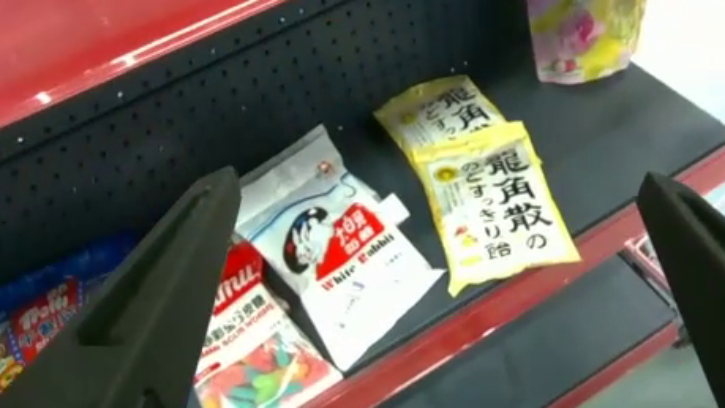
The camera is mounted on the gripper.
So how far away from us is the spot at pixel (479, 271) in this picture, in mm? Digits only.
495
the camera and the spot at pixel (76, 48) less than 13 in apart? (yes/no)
yes
